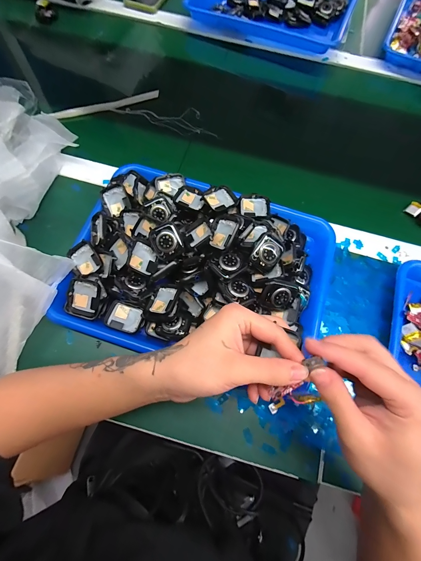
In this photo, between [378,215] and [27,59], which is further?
[27,59]

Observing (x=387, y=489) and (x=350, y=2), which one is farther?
(x=350, y=2)

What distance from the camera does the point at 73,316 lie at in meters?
0.318

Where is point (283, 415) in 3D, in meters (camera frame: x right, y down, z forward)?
(0.087, 0.160, 0.307)

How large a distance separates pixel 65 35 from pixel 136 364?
2.470 ft

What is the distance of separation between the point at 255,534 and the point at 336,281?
1.317 feet

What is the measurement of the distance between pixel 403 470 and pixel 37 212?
494 millimetres

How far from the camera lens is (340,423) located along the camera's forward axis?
0.196 meters

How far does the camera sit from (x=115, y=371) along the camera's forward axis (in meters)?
0.223

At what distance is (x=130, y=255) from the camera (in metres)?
0.309

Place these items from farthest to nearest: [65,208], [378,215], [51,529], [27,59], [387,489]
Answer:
1. [27,59]
2. [378,215]
3. [65,208]
4. [51,529]
5. [387,489]

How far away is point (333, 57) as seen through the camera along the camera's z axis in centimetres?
53.6

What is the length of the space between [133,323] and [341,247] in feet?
1.038

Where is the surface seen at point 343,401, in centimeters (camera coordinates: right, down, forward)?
(10.0, 9.2, 19.6)

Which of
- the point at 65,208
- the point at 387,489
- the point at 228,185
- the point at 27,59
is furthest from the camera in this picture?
the point at 27,59

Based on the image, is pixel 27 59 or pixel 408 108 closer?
pixel 408 108

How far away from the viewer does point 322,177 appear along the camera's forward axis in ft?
1.602

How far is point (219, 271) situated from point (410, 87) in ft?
1.951

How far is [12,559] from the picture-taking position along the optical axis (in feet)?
0.749

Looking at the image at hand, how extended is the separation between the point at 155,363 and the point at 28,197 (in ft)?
1.062

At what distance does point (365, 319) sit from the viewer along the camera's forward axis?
0.350 metres

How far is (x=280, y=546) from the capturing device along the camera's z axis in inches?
15.47

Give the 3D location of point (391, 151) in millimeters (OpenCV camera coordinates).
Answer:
(414, -294, 590)
